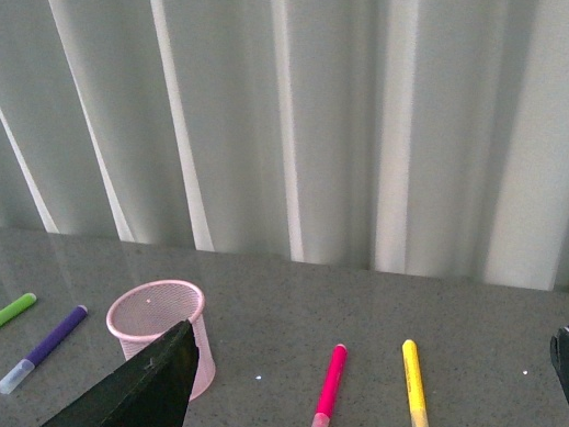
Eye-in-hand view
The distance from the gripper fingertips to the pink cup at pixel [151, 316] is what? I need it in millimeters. 397
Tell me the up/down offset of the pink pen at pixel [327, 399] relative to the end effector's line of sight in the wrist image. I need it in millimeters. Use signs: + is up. -283
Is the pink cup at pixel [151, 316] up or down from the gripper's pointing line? down
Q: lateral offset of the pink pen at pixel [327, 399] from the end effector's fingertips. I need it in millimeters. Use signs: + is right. -14
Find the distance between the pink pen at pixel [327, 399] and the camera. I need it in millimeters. 430
